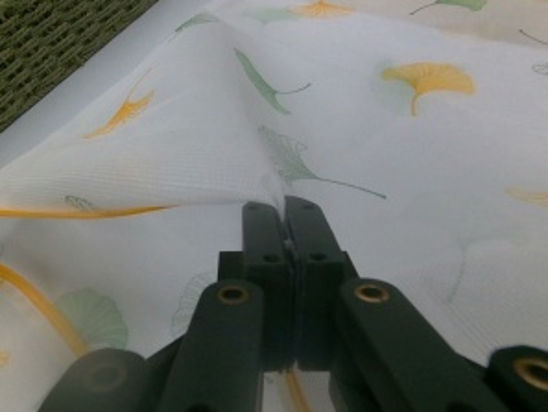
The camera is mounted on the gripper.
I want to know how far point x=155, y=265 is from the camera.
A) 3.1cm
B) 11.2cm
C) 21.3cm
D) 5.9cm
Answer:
C
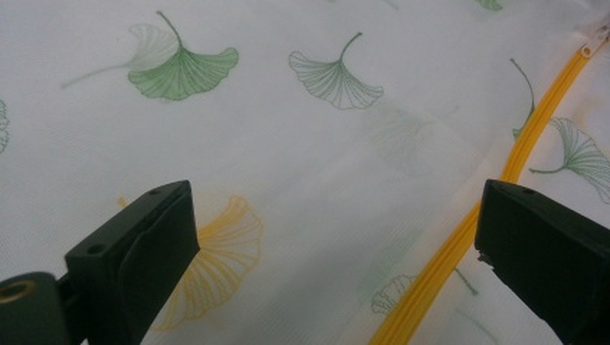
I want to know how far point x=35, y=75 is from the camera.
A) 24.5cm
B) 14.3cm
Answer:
B
